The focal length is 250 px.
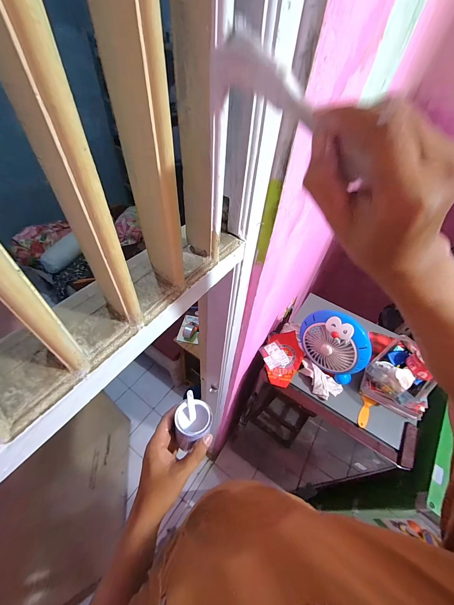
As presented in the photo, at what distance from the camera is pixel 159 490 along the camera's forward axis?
328 mm

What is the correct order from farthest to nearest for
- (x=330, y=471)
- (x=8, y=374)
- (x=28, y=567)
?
(x=330, y=471), (x=28, y=567), (x=8, y=374)

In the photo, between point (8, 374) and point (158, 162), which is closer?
point (158, 162)

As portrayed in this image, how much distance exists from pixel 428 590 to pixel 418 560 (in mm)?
23

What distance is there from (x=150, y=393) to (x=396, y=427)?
184.8 centimetres

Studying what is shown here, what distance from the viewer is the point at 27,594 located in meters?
0.781

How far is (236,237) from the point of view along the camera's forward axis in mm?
373

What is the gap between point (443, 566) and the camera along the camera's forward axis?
202 mm

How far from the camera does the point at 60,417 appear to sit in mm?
229

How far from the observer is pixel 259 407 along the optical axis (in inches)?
79.97

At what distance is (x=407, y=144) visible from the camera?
12.4 cm

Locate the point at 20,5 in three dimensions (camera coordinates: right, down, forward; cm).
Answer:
(-8.1, -11.7, 9.6)

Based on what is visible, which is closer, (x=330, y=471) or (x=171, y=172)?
(x=171, y=172)

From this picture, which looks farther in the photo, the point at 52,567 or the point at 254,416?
the point at 254,416

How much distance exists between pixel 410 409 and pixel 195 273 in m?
0.887

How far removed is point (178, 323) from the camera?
1.701 m

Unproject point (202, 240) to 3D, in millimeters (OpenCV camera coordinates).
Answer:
(-32, -83, 326)

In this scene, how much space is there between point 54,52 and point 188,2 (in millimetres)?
132

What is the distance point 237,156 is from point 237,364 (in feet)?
2.020

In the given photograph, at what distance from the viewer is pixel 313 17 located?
228mm

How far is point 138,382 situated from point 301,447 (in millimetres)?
1422

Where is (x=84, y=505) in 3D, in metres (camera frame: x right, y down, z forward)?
(-0.684, 0.976, 1.182)

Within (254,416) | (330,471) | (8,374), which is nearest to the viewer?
(8,374)
